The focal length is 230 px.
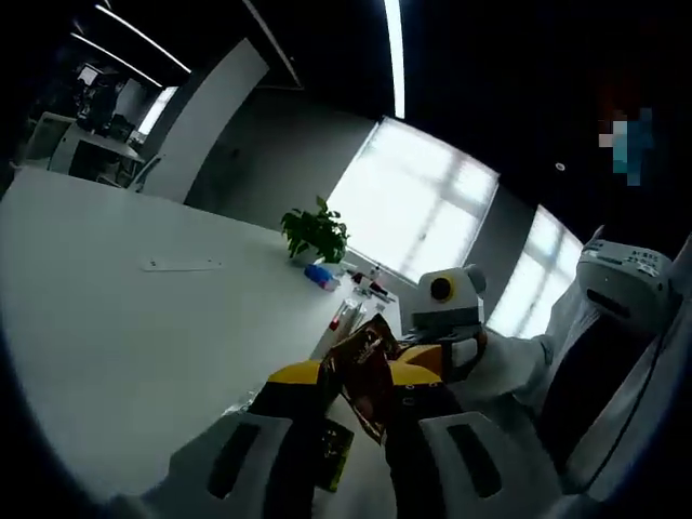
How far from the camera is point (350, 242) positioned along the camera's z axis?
2740mm

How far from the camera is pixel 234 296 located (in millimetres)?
483

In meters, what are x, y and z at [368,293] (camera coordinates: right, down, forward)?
(0.105, 0.204, 1.349)

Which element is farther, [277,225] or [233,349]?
[277,225]

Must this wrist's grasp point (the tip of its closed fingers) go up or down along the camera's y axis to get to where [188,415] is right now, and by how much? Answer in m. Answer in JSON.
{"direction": "down", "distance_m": 0.121}

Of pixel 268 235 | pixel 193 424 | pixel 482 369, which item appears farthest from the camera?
pixel 268 235

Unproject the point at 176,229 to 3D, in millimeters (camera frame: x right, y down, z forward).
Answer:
(-577, -98, 597)

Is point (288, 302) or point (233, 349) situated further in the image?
point (288, 302)

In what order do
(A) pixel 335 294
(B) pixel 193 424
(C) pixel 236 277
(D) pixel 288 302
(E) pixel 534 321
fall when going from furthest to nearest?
(E) pixel 534 321, (A) pixel 335 294, (D) pixel 288 302, (C) pixel 236 277, (B) pixel 193 424

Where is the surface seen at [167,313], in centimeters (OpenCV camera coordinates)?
(-30.2, 8.9, 28.1)

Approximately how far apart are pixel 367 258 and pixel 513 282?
1.879 m

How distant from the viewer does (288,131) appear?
285.7cm

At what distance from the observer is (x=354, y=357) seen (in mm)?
118

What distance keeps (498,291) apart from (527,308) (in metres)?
0.550

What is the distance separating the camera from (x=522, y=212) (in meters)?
2.287

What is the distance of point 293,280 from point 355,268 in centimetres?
105.1

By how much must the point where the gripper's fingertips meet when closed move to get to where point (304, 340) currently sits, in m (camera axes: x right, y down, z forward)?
(-0.102, 0.133, 0.365)

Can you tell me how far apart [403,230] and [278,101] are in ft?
9.394

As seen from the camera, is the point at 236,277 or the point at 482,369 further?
the point at 236,277

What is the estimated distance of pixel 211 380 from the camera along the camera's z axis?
0.232m

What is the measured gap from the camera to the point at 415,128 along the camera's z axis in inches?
101.97

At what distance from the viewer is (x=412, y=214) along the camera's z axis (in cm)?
261.0

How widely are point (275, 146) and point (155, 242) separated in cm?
295.8

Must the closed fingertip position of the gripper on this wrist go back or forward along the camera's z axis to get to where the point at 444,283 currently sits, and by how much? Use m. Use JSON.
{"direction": "forward", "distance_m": 0.106}

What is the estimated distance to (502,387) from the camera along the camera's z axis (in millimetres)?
222

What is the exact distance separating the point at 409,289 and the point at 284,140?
2615 mm

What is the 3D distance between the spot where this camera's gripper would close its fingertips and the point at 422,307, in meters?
0.143
